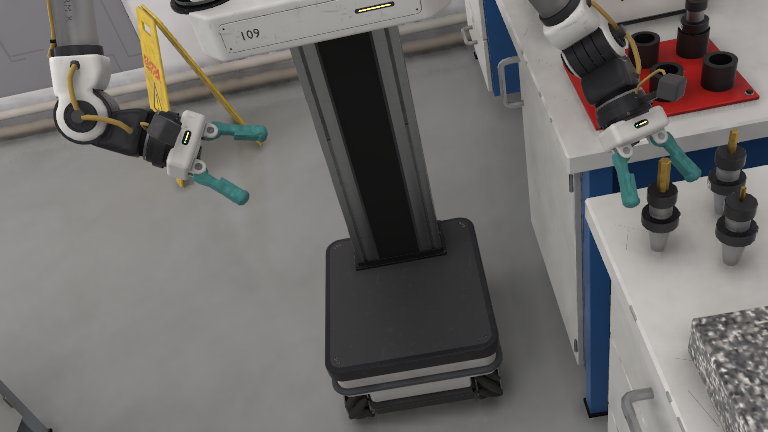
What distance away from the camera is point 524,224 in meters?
2.16

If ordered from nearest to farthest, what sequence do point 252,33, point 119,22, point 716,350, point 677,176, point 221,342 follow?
point 716,350 → point 252,33 → point 677,176 → point 221,342 → point 119,22

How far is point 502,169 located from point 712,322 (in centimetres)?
163.3

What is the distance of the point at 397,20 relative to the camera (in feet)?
3.58

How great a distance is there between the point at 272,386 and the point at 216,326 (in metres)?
0.32

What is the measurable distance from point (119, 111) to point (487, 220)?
1539 millimetres

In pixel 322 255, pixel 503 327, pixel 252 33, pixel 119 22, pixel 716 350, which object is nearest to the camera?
pixel 716 350

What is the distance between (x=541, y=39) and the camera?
4.557 ft

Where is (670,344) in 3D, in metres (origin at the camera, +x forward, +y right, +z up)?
(0.821, 0.336, -0.151)

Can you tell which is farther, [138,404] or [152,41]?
[152,41]

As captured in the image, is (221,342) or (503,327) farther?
(221,342)

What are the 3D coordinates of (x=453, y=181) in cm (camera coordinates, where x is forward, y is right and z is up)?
(237.5, 23.6, 11.7)

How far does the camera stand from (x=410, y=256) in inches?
70.37

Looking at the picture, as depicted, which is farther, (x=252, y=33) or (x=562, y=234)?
(x=562, y=234)

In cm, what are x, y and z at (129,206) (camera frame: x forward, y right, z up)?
(264.5, -96.3, 3.6)

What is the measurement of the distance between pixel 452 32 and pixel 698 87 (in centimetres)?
202.0

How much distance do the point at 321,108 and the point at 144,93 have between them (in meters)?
1.99

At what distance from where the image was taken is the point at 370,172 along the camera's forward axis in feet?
5.26

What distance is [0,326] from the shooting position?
2.29 m

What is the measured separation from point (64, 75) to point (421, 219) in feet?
3.41

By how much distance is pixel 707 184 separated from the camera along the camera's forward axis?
928 millimetres

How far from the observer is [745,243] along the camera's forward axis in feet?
2.76

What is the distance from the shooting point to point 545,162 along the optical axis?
1495mm
